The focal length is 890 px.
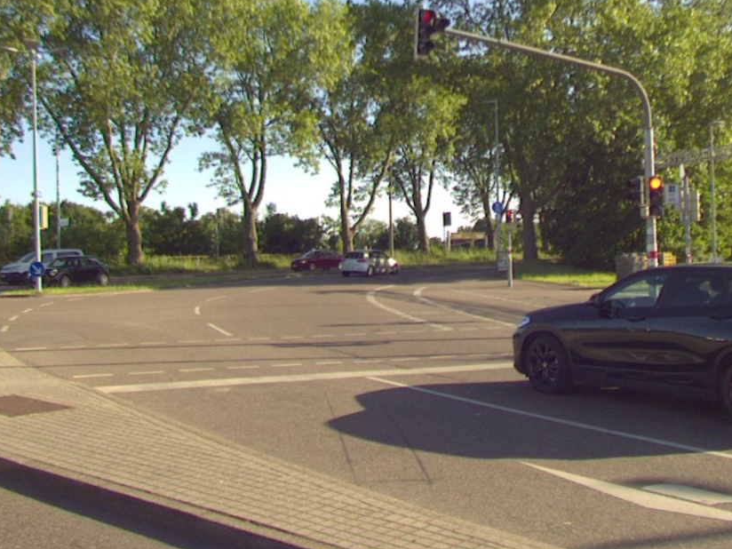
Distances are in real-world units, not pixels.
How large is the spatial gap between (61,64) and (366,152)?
2576cm

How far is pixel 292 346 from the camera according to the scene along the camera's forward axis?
1551cm

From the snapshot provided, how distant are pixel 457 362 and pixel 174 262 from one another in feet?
183

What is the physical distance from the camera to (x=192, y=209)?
73396mm

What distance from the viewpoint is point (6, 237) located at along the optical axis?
5807 cm

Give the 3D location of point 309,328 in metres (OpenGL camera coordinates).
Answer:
(-1.24, -1.14, -19.52)

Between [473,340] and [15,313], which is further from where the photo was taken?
[15,313]

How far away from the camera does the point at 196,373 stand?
39.1 ft

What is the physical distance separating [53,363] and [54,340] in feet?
12.2

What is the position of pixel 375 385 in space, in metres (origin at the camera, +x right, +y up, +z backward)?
(0.11, -1.33, -10.92)

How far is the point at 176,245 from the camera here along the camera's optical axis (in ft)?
241

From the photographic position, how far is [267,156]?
65704 millimetres

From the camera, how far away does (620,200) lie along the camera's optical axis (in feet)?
150

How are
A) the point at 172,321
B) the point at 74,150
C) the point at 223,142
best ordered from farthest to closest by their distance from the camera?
the point at 223,142, the point at 74,150, the point at 172,321

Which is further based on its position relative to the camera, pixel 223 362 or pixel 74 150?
pixel 74 150

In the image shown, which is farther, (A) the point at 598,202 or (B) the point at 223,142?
(B) the point at 223,142

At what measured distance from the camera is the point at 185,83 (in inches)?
2635

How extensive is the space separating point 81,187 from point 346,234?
73.0 feet

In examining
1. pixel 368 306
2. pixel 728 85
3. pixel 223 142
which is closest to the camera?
pixel 368 306

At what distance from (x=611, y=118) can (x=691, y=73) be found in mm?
4967

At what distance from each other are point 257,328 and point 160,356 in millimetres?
5536

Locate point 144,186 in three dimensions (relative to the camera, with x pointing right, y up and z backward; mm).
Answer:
(-14642, 5694, -58630)

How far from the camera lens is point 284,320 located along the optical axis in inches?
856
